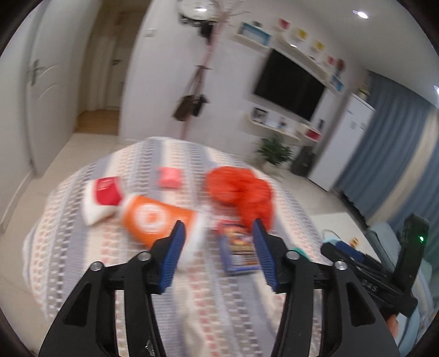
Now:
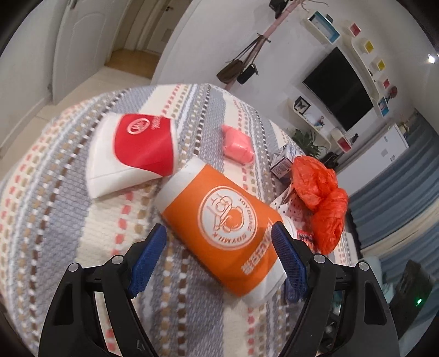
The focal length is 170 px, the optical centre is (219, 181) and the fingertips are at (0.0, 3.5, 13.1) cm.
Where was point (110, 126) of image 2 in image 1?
[91, 188]
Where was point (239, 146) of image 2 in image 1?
[167, 178]
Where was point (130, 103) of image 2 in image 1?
[99, 170]
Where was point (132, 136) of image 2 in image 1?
[101, 190]
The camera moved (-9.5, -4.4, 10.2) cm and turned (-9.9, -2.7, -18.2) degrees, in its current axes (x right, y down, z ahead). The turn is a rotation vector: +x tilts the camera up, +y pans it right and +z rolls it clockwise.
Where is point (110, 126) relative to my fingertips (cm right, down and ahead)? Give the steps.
In image 1: (91, 188)
Lens distortion: too large to triangulate
Depth ≈ 13.0 cm
Right of the camera ≈ -10.3 cm
Down from the camera ≈ -5.2 cm
Offset = (right, down, depth) − fingertips = (-10.3, -5.2, 13.0) − (0.0, 3.5, 13.1) = (-10.3, -8.7, -0.1) cm
Between the fingers? no
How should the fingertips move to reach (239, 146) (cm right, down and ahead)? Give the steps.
In image 1: (167, 178)
Lens distortion: small
Corrected for the turn = (167, 178) rotated by (9.9, 2.7, 18.2) degrees = (183, 134)
Shift in x = 183 − 239 = -56 px
Pixels from centre = 183 − 219 = -36 px
Depth = (focal length × move right − pixels from centre × move ahead) / shift = (170 × (-9.5) − (-36) × 10.2) / (-56) = (-1615 − (-367.2)) / (-56) = -1247.8 / (-56) = 22.3 cm
Right of the camera = (x − centre x) × depth / focal length = (239 − 219) × 22.3 / 170 = 2.6 cm
Down from the camera = (y − centre y) × depth / focal length = (146 − 181) × 22.3 / 170 = -4.6 cm
Offset = (right, down, depth) − fingertips = (2.6, -4.6, 22.3) − (0.0, 3.5, 13.1) = (2.6, -8.1, 9.2) cm
Between the fingers? no
